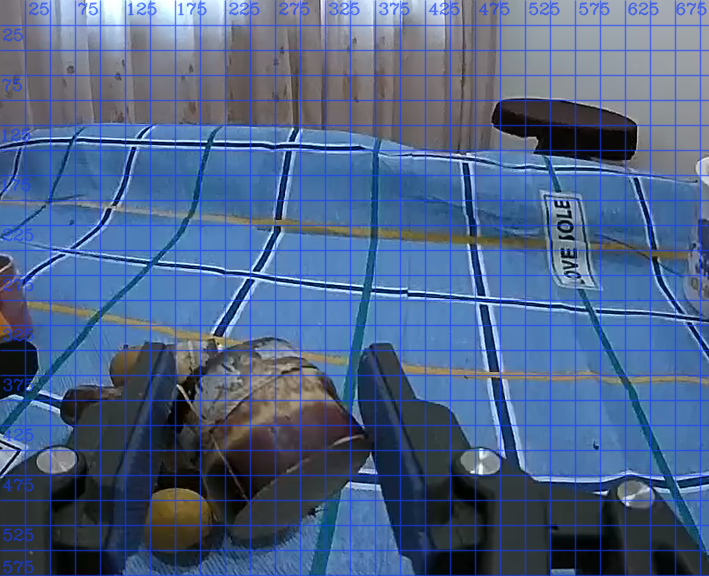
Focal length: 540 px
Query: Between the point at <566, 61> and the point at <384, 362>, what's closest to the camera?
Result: the point at <384, 362>
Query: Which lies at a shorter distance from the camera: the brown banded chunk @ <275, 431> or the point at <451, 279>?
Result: the brown banded chunk @ <275, 431>
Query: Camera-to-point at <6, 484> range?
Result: approximately 6.5 centimeters
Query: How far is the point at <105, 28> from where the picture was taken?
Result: approximately 104.1 centimeters
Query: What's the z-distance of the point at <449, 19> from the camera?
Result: approximately 199.2 centimeters
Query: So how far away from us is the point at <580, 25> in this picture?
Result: approximately 209.5 centimeters
